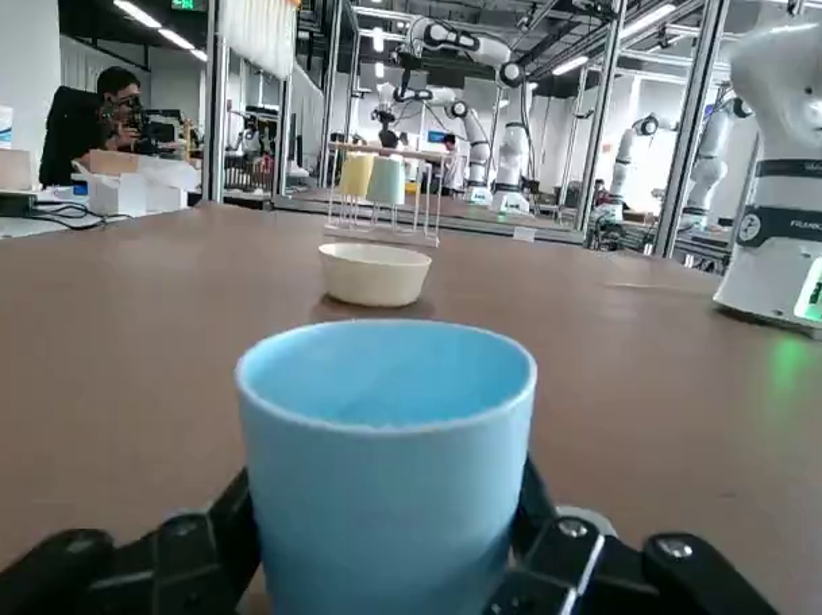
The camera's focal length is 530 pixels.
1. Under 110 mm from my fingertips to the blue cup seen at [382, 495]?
yes
